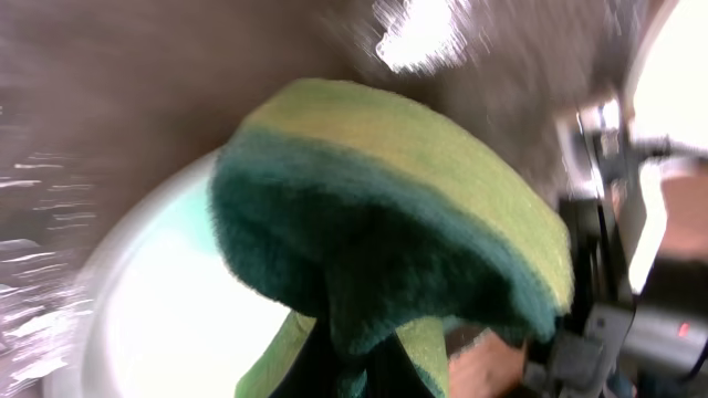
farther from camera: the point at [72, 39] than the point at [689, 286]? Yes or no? No
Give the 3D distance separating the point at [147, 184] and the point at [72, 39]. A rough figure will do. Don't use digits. Two inches
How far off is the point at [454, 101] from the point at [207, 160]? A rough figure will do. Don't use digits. Five inches
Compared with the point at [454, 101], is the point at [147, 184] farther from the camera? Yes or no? No
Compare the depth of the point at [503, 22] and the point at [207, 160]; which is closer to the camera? The point at [207, 160]
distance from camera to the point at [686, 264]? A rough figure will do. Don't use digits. Six inches
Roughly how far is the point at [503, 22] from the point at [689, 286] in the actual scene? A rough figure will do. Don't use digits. Six inches
